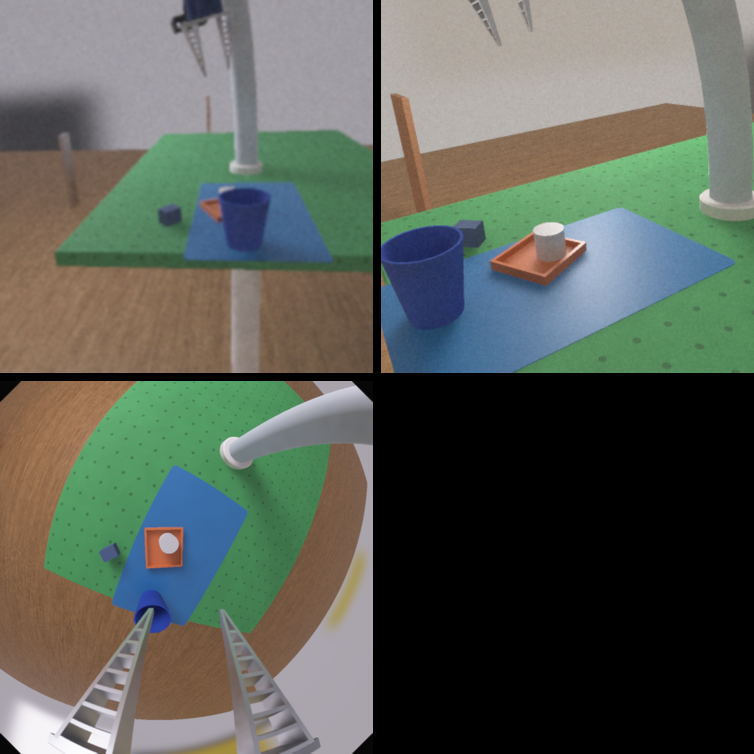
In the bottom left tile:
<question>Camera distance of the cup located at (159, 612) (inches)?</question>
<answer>15.1 in</answer>
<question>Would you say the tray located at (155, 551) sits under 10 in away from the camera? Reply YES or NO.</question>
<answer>NO</answer>
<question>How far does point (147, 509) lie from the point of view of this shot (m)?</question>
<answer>0.319 m</answer>
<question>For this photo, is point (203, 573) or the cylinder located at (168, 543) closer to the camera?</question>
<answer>the cylinder located at (168, 543)</answer>
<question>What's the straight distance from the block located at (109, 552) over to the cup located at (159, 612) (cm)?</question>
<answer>19.3 cm</answer>
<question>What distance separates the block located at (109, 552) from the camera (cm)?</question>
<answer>30.2 cm</answer>
